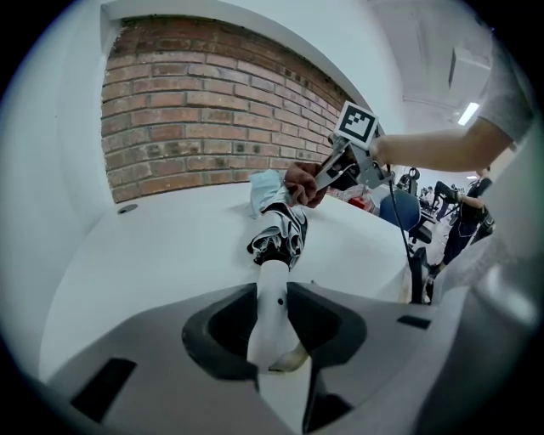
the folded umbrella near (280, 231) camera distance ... 14.6 cm.
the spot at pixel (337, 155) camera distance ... 20.4 cm.
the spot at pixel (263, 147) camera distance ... 54.5 cm.
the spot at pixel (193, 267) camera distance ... 15.6 cm.
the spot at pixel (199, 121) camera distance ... 34.9 cm.
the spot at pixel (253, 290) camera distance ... 9.8 cm.
